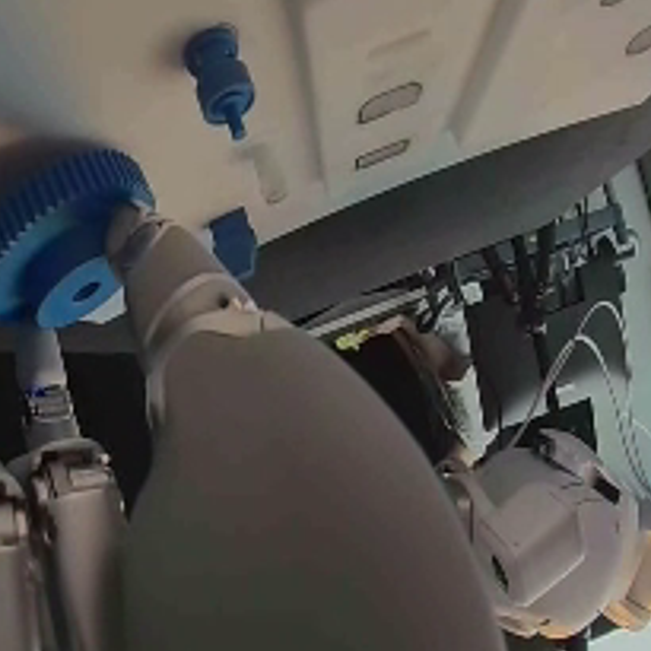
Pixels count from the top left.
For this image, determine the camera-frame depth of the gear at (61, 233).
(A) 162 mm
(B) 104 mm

(B) 104 mm

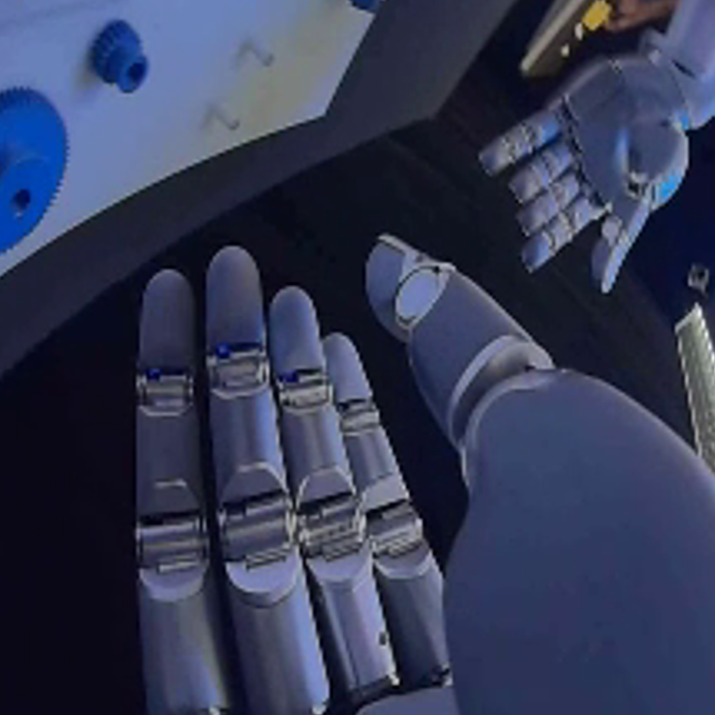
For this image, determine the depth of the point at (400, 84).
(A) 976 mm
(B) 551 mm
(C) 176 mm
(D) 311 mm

(B) 551 mm

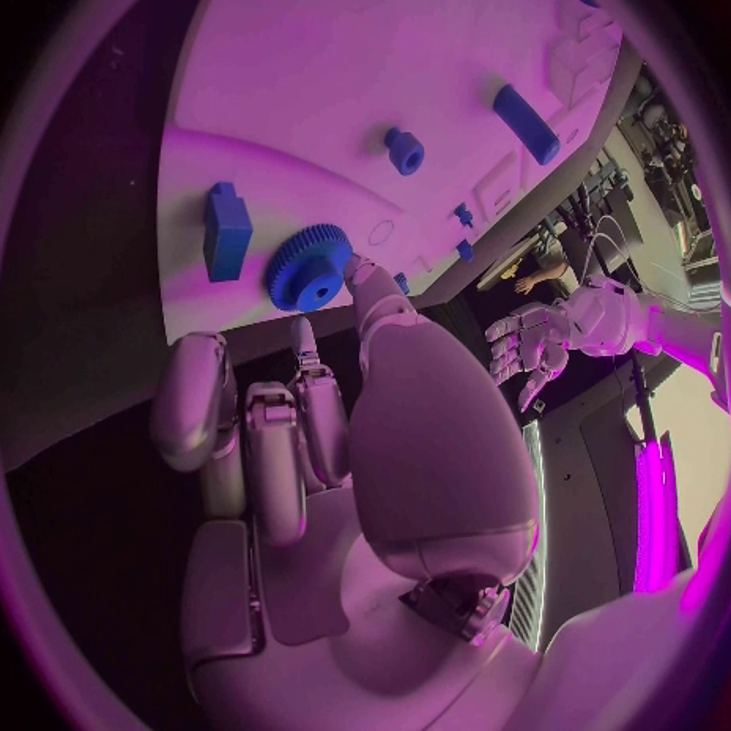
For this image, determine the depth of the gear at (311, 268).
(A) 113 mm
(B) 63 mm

(A) 113 mm

